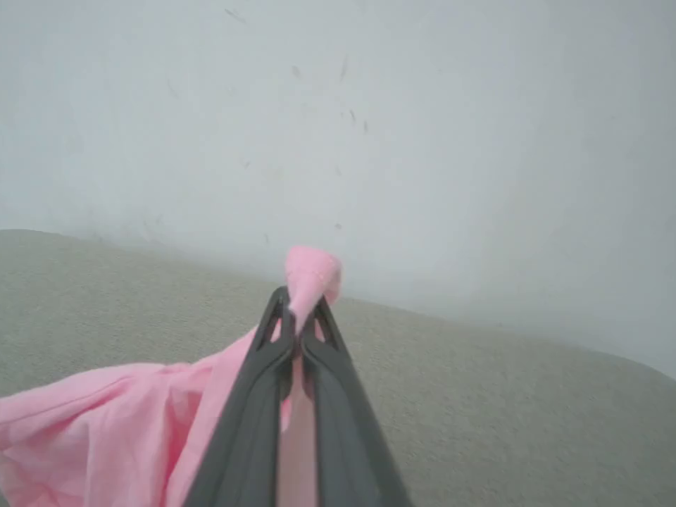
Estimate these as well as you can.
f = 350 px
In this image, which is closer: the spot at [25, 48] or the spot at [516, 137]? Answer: The spot at [516, 137] is closest.
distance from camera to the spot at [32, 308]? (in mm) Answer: 362 mm or so.
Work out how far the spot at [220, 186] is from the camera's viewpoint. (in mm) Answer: Somewhere near 558 mm.
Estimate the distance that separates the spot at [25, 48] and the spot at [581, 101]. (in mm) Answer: Close to 817 mm.
